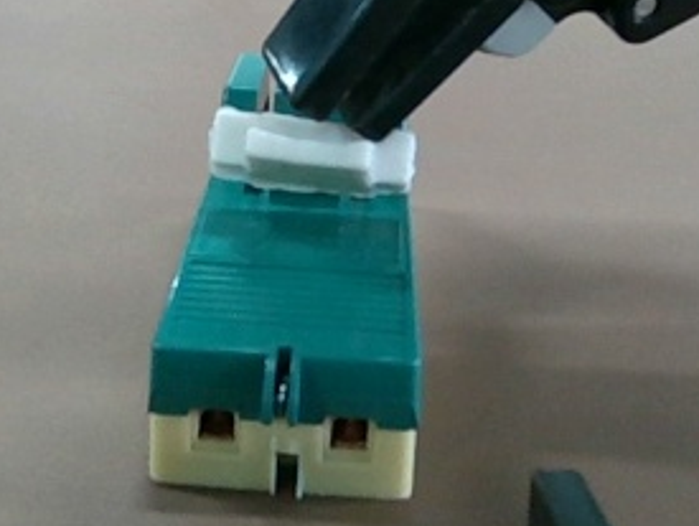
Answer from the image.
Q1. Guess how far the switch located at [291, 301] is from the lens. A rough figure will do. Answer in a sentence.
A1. Relative to the camera, the switch located at [291, 301] sits at a depth of 17 centimeters.

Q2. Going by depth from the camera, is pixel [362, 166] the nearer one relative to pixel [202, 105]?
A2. yes

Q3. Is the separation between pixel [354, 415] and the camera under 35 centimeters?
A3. yes

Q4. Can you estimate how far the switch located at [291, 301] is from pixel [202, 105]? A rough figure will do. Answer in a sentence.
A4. From pixel [202, 105] to the switch located at [291, 301] it is 19 centimeters.

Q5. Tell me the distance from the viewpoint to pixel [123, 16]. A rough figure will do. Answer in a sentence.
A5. Pixel [123, 16] lies at roughly 45 centimeters from the camera.

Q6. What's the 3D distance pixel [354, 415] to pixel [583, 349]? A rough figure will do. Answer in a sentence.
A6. From pixel [354, 415] to pixel [583, 349] it is 7 centimeters.

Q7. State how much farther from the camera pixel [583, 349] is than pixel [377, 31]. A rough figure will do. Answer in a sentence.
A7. From the camera, pixel [583, 349] is more distant than pixel [377, 31] by 5 centimeters.

